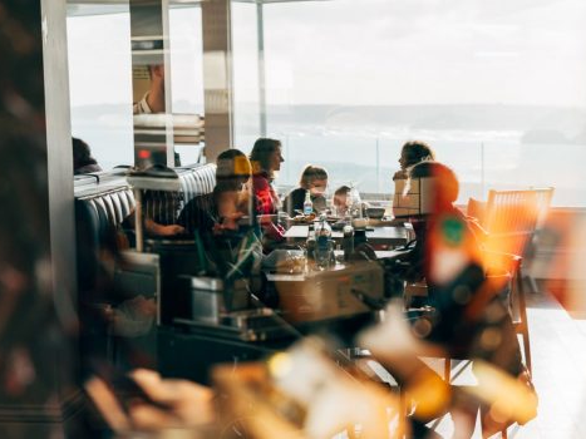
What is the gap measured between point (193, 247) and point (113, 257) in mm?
1034

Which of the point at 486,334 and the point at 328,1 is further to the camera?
the point at 328,1

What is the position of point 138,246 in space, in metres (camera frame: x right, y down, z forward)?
(-0.81, 0.14, 4.19)

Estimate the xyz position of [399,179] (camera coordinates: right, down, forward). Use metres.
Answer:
(0.65, -0.24, 4.84)

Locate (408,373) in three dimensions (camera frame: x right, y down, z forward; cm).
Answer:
(46, 61, 314)

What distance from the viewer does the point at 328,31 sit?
9.23 metres

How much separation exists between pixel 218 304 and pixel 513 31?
22.7 ft

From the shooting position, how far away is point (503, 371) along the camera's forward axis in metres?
3.22

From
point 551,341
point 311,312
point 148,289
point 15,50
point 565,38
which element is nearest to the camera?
point 311,312

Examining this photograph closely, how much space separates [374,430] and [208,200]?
5.25ft

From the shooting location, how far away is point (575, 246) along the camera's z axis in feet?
25.3

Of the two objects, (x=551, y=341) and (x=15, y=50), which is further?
(x=551, y=341)

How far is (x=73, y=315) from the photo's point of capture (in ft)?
11.7

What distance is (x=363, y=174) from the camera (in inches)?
365

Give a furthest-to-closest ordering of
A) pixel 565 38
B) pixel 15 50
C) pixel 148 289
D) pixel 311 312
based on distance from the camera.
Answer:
pixel 565 38
pixel 148 289
pixel 15 50
pixel 311 312

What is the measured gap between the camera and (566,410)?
405 cm

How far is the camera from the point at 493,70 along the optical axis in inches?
346

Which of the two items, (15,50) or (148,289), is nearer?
(15,50)

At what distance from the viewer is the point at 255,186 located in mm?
5456

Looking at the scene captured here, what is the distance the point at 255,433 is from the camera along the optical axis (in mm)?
3467

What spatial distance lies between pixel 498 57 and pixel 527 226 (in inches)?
122

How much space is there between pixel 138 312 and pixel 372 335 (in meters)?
1.60

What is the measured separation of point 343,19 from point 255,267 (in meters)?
6.40
